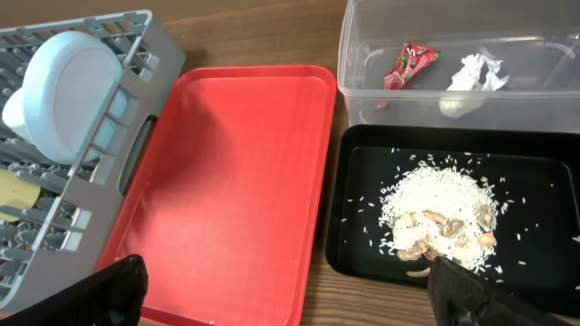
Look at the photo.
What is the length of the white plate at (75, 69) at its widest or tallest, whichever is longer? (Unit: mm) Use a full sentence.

Lengthwise, the white plate at (75, 69) comes in at around 156mm.

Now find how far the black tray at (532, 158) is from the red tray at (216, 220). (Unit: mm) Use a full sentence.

From the red tray at (216, 220) to the black tray at (532, 158) it is 405mm.

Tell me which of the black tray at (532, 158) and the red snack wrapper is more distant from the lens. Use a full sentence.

Depth comparison of the black tray at (532, 158) and the red snack wrapper: the farther is the red snack wrapper.

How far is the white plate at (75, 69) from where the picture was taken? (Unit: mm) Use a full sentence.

The white plate at (75, 69) is at a depth of 362mm.

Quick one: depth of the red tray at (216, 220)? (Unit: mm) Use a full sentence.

The camera is separated from the red tray at (216, 220) by 410mm.

